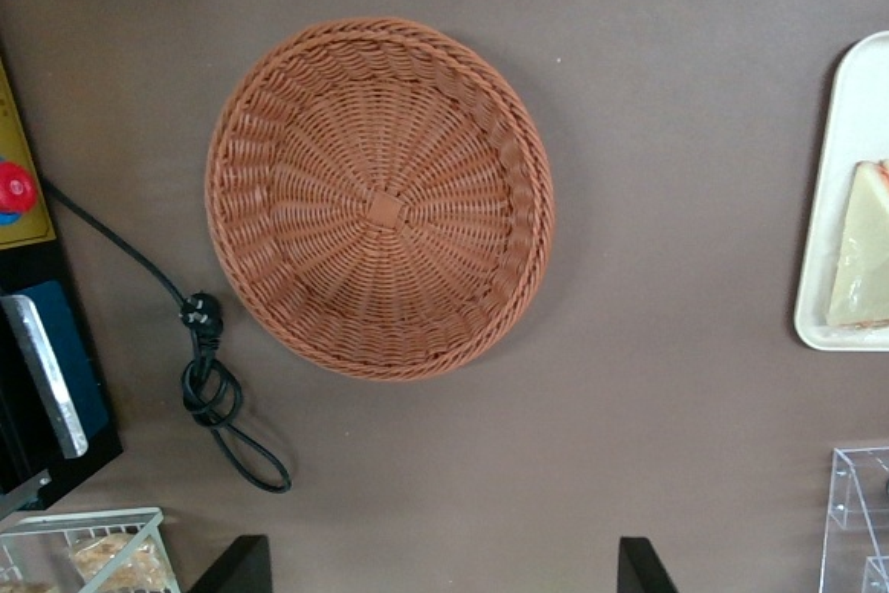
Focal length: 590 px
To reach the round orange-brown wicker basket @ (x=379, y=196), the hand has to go left.
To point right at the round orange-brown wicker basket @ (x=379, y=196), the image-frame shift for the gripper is up.
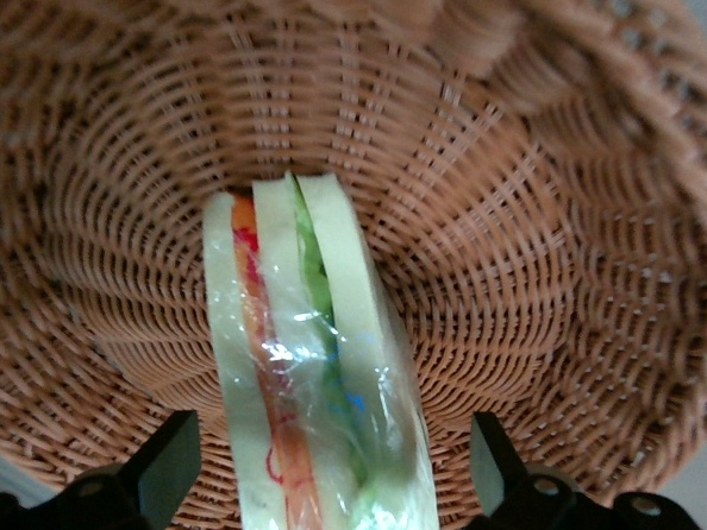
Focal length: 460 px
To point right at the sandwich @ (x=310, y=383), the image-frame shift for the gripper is up.
